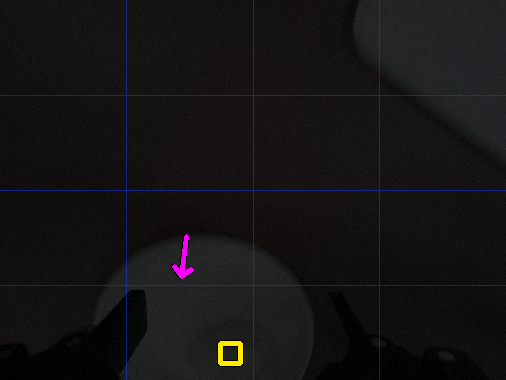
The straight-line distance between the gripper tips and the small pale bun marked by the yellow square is 5.7 inches.
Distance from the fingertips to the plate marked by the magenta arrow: 4.8 inches.
